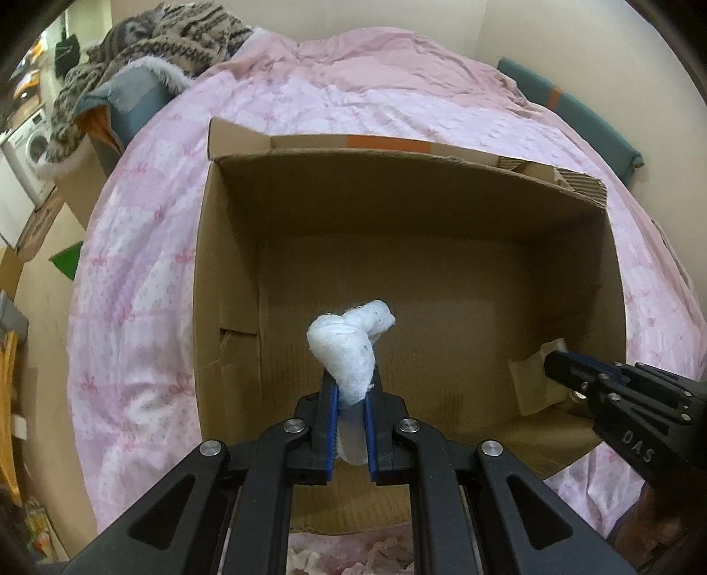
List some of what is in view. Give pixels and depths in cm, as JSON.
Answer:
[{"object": "open cardboard box", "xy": [230, 274], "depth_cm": 14.0}, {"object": "pink patterned bedspread", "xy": [132, 274], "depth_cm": 22.2}]

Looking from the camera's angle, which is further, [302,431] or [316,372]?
[316,372]

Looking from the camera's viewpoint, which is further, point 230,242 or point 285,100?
point 285,100

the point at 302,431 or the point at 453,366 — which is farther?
the point at 453,366

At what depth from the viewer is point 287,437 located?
72mm

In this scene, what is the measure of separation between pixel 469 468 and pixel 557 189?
174 mm

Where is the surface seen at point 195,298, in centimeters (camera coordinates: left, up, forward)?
(6.4, 0.1, 10.0)

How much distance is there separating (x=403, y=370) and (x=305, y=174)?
155 millimetres

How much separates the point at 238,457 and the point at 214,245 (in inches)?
3.69

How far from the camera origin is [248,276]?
0.18 m

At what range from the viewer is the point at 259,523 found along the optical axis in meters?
0.04

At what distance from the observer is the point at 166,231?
251 mm

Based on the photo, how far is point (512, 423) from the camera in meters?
0.20

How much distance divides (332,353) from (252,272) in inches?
4.31

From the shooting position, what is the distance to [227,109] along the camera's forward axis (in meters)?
0.39

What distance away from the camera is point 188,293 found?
228 millimetres

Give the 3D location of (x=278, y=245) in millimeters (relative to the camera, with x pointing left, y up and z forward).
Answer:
(58, 45, 212)

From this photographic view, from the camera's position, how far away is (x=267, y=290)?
0.676 ft
